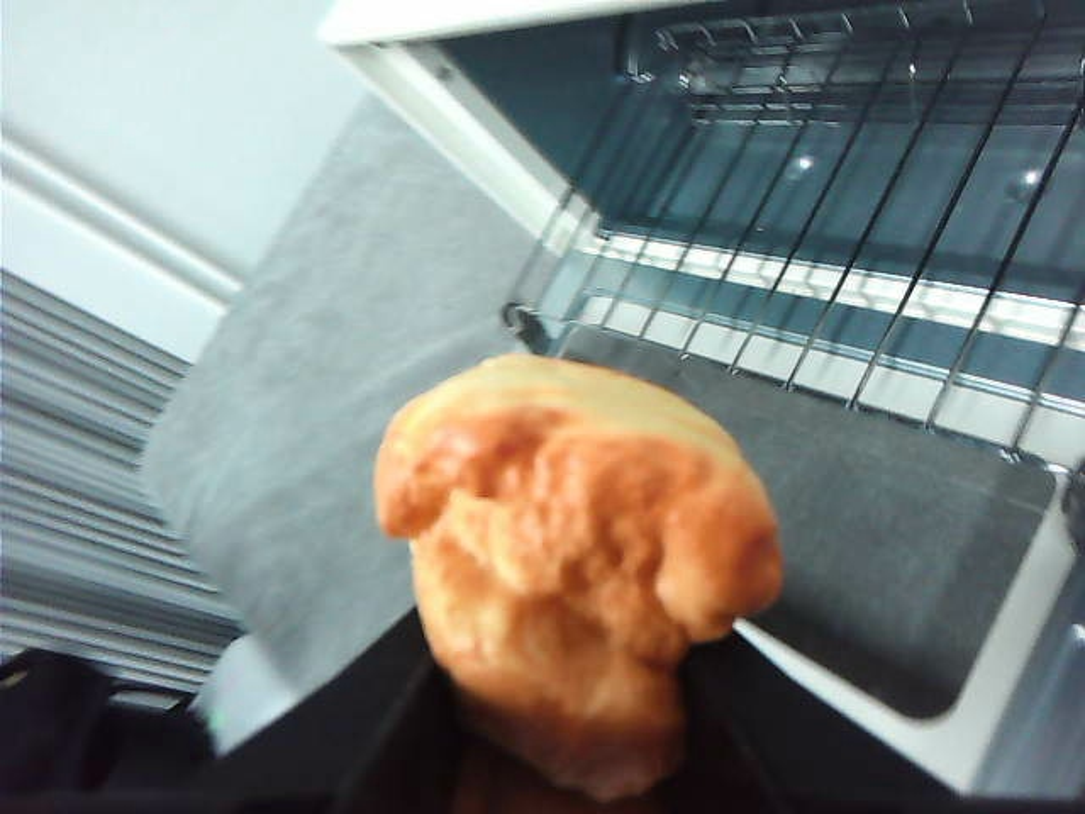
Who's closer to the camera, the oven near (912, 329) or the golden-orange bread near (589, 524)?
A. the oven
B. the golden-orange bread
B
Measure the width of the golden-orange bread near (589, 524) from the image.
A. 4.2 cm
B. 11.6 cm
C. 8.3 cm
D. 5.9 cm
A
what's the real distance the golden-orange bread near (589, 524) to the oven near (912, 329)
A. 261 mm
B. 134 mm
A
